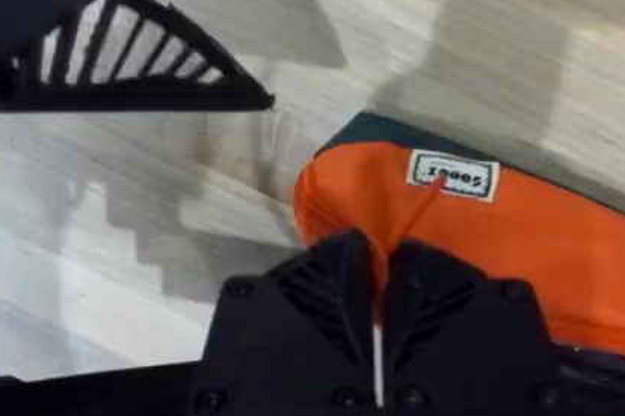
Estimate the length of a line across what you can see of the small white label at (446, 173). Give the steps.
Actual size ≈ 3.5 cm
Edges: (408, 167), (495, 182)
Size in pixels = √((495 − 408)² + (182 − 167)²) = 88 px
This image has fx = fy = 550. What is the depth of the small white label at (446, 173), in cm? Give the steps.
Distance from the camera = focal length × actual size ÷ size in pixels = 550 × 3.5 ÷ 88 = 21.9 cm
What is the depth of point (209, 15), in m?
0.264
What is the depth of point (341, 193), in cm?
21.0
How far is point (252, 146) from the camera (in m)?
0.282
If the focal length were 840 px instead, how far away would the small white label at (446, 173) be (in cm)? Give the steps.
Distance from the camera = focal length × actual size ÷ size in pixels = 840 × 3.5 ÷ 88 = 33.4 cm
